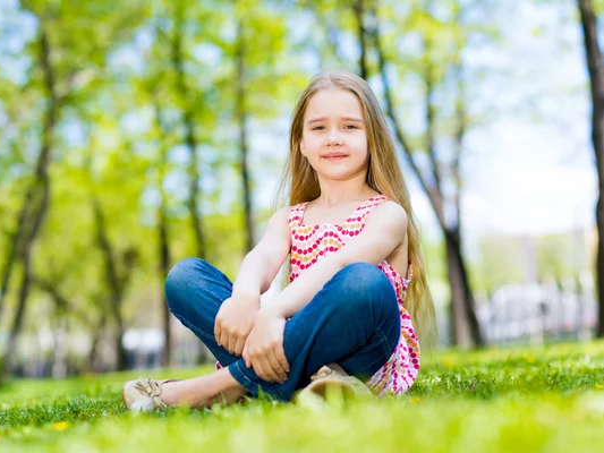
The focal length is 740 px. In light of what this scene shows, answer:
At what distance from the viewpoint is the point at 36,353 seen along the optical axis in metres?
48.2

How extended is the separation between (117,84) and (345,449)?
18659 mm

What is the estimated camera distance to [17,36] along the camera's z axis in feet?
54.6

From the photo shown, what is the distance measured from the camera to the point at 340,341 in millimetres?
2962

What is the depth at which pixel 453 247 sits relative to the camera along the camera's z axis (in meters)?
15.2

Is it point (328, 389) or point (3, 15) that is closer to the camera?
point (328, 389)

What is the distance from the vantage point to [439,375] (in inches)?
184

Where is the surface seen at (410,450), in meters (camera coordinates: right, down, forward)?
(0.24, 0.49, 1.63)

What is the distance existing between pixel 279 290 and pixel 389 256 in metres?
0.69

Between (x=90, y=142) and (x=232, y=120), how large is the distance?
6.86 meters

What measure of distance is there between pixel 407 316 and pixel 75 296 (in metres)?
31.3

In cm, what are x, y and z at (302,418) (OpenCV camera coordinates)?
(0, 56, 213)

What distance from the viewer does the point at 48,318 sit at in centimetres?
3599

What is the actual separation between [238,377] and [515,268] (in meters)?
54.8

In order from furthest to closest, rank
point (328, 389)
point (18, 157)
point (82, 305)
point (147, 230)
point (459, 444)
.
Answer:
point (82, 305)
point (147, 230)
point (18, 157)
point (328, 389)
point (459, 444)

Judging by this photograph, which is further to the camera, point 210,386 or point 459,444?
point 210,386

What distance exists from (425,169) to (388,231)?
1329 centimetres

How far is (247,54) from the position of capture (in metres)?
17.8

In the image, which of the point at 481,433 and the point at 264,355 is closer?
the point at 481,433

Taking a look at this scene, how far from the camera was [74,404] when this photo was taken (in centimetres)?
430

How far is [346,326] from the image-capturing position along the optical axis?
2.93m

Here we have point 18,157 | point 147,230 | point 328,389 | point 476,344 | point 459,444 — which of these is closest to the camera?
point 459,444

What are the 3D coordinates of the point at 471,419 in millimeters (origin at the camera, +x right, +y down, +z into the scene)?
(453, 516, 1973)
